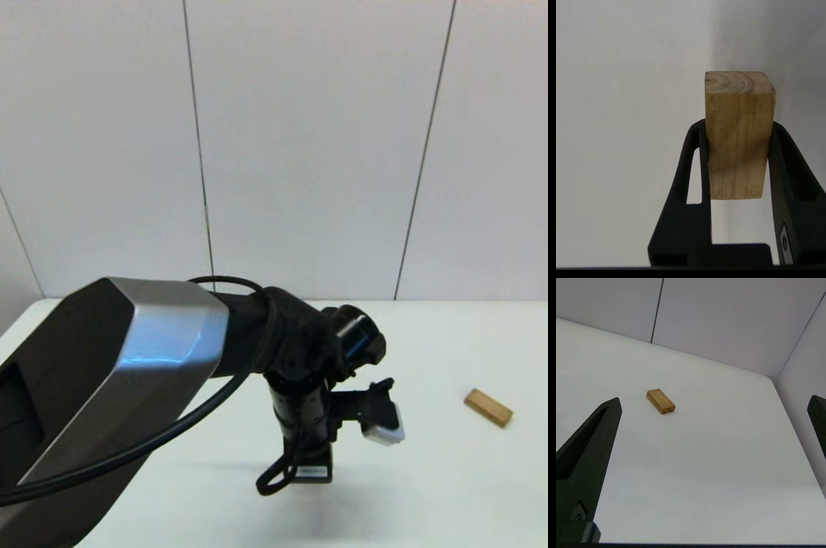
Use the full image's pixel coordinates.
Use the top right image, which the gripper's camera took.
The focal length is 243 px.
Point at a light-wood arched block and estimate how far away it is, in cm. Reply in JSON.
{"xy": [738, 135], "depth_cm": 10.8}
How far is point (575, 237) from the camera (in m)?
0.293
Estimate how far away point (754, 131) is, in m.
0.107
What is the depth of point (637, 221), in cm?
25.0
